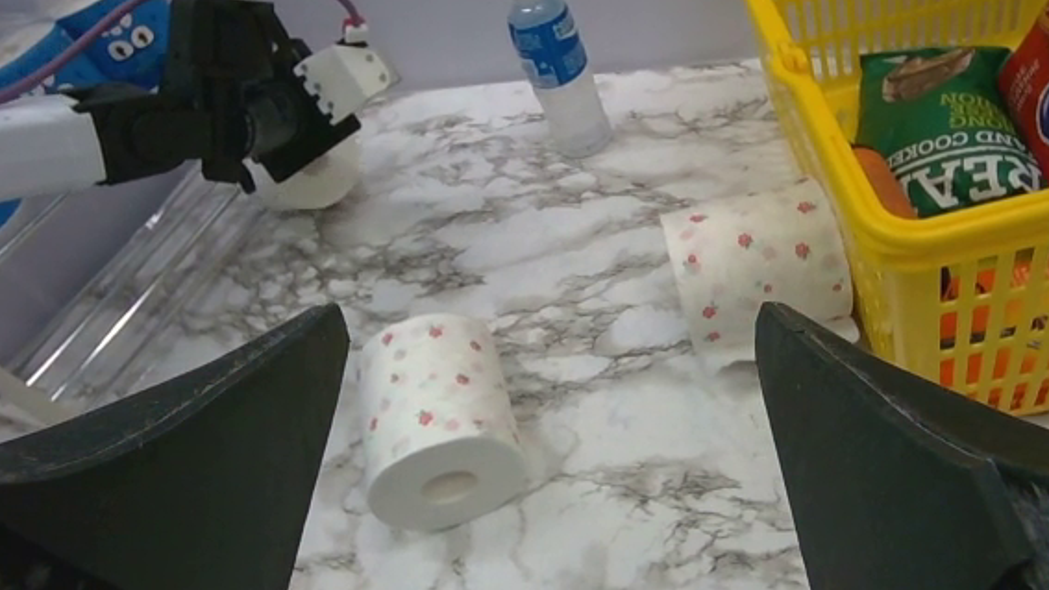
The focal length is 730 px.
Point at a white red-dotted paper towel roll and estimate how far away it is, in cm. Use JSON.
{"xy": [444, 459], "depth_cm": 47.2}
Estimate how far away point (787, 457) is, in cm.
12.8
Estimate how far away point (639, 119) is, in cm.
80.3
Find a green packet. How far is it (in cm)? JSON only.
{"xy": [933, 113], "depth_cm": 56.3}
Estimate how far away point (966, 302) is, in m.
0.345
